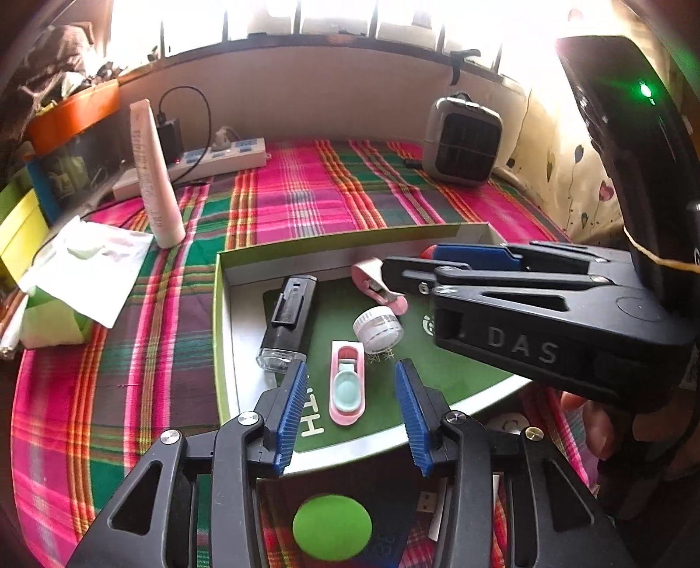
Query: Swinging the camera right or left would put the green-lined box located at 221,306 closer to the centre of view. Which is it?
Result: Left.
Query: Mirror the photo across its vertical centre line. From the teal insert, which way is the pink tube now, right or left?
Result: Right.
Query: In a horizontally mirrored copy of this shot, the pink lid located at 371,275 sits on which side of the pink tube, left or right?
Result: Left.
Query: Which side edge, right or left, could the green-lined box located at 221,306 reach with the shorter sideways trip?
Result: Left.
